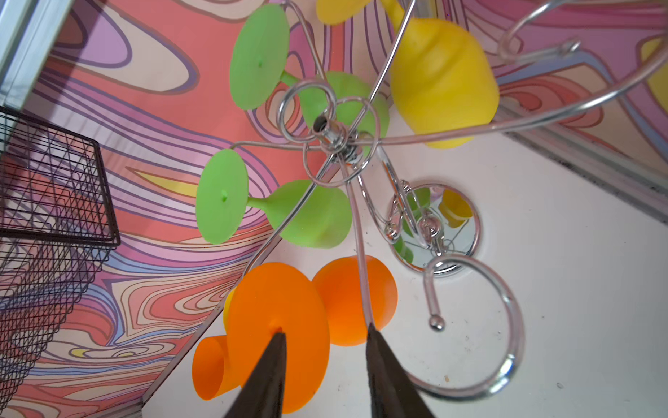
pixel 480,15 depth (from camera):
35 centimetres
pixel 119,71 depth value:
27 centimetres
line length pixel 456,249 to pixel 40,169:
57 centimetres
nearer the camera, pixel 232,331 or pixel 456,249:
pixel 232,331
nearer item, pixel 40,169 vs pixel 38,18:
pixel 38,18
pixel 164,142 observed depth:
35 centimetres
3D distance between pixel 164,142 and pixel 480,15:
49 centimetres
